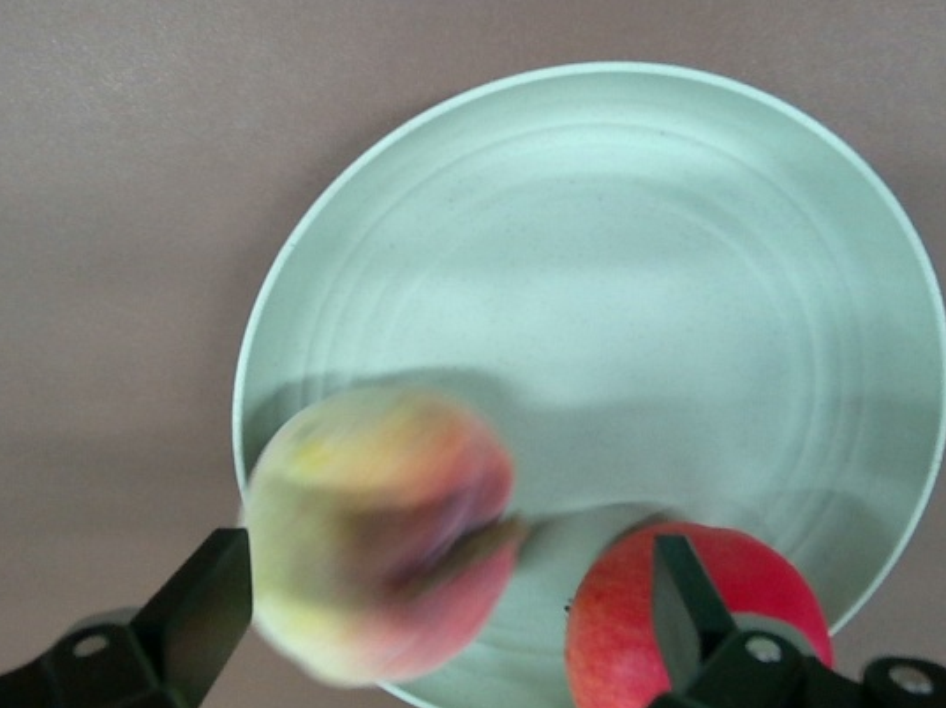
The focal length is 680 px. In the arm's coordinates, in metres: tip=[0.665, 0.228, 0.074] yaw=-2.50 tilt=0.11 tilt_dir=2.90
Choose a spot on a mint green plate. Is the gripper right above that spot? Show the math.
Mint green plate: at (642, 312)
Spot straight below the gripper: (456, 485)
Gap right in the picture ~ 0.064 m
Gap up in the picture ~ 0.040 m
Picture right, in the arm's axes = (cos(yaw), sin(yaw)) = (cos(-2.50), sin(-2.50)) = (-0.801, -0.598)
Picture up, in the arm's axes = (-sin(yaw), cos(yaw)) = (0.598, -0.801)
Move = gap right * picture right + gap up * picture up = 0.064 * (-0.801, -0.598) + 0.040 * (0.598, -0.801) = (-0.027, -0.070) m
Target = tip + move = (0.665, 0.228) + (-0.027, -0.070) = (0.638, 0.158) m
Distance to move = sqrt((-0.027)**2 + (-0.070)**2) = 0.075 m
Lined up (within 0.02 m)? 0.075 >= 0.02, so no
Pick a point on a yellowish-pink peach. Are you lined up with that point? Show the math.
Yellowish-pink peach: at (376, 532)
Spot straight below the gripper: (456, 485)
Gap right in the picture ~ -0.023 m
Gap up in the picture ~ -0.007 m
Picture right, in the arm's axes = (cos(yaw), sin(yaw)) = (cos(-2.50), sin(-2.50)) = (-0.801, -0.598)
Picture up, in the arm's axes = (-sin(yaw), cos(yaw)) = (0.598, -0.801)
Move = gap right * picture right + gap up * picture up = -0.023 * (-0.801, -0.598) + (-0.007) * (0.598, -0.801) = (0.014, 0.019) m
Target = tip + move = (0.665, 0.228) + (0.014, 0.019) = (0.679, 0.247) m
Distance to move = sqrt(0.014**2 + 0.019**2) = 0.024 m
Lined up (within 0.02 m)? 0.024 >= 0.02, so no
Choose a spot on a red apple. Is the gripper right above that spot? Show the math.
Red apple: at (615, 649)
Spot straight below the gripper: (456, 485)
Gap right in the picture ~ 0.045 m
Gap up in the picture ~ -0.049 m
Picture right, in the arm's axes = (cos(yaw), sin(yaw)) = (cos(-2.50), sin(-2.50)) = (-0.801, -0.598)
Picture up, in the arm's axes = (-sin(yaw), cos(yaw)) = (0.598, -0.801)
Move = gap right * picture right + gap up * picture up = 0.045 * (-0.801, -0.598) + (-0.049) * (0.598, -0.801) = (-0.065, 0.012) m
Target = tip + move = (0.665, 0.228) + (-0.065, 0.012) = (0.600, 0.240) m
Distance to move = sqrt((-0.065)**2 + 0.012**2) = 0.066 m
Lined up (within 0.02 m)? 0.066 >= 0.02, so no
